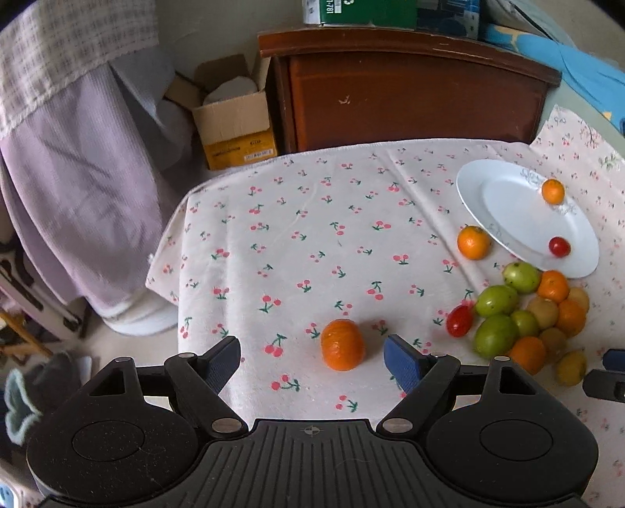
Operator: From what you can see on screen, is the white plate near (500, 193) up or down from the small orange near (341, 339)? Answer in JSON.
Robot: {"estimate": "up"}
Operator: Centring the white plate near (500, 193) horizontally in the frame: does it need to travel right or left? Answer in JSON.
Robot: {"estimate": "left"}
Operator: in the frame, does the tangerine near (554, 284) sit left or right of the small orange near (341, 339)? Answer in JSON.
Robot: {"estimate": "right"}
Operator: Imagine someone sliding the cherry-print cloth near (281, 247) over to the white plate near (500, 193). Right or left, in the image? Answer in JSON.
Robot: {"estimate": "right"}
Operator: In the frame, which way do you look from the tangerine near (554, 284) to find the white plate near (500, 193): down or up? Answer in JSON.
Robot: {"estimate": "up"}
